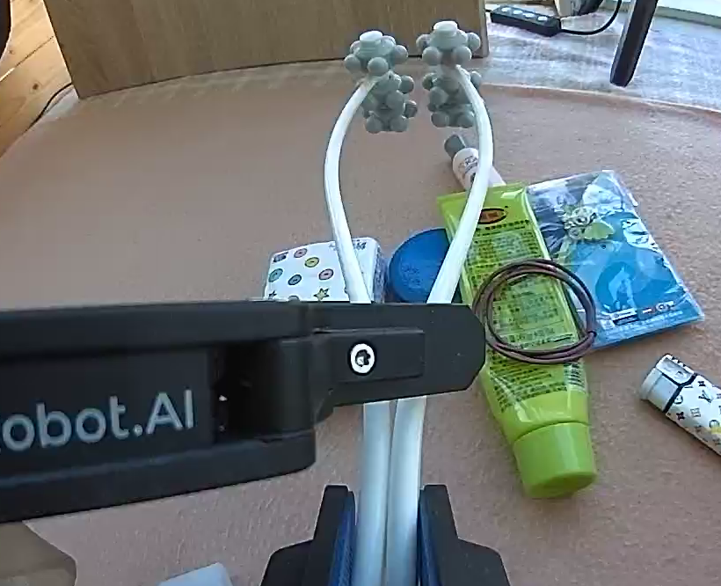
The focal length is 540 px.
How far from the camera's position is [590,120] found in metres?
0.321

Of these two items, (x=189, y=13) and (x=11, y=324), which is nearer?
(x=11, y=324)

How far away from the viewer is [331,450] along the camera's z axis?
220mm

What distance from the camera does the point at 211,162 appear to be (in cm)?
40.4

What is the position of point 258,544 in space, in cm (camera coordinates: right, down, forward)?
(-4.3, 10.0, 20.0)

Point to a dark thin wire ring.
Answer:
(535, 310)

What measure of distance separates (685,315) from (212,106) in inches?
16.93

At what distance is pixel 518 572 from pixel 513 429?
0.171 ft

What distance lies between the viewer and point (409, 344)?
0.095m

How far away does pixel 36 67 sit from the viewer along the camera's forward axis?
0.651m

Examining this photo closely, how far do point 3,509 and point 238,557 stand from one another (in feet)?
0.619

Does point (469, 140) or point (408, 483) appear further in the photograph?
point (469, 140)

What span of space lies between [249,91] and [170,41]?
5.84 inches

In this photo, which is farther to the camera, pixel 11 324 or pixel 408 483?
pixel 408 483

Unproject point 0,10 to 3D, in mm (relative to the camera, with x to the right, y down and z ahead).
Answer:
(-88, -72, 99)

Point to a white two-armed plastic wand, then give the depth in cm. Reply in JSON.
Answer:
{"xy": [386, 543], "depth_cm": 9.9}

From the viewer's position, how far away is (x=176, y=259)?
1.102 ft

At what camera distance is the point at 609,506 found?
0.568 feet

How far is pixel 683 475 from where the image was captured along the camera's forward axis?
0.171 m
